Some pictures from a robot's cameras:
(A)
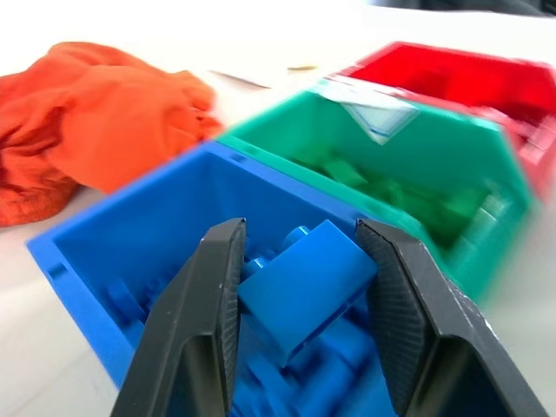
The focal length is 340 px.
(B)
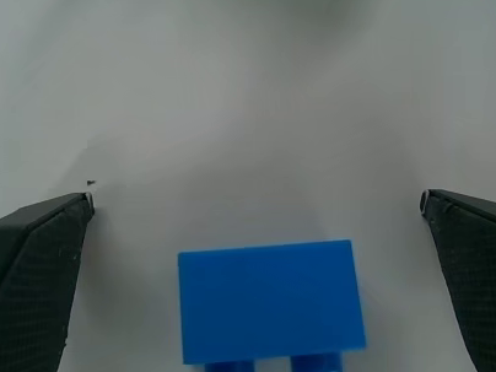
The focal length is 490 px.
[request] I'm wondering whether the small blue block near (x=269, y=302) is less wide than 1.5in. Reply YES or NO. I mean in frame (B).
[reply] YES
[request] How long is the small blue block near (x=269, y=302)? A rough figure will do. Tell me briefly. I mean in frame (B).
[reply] Roughly 1in at its longest.
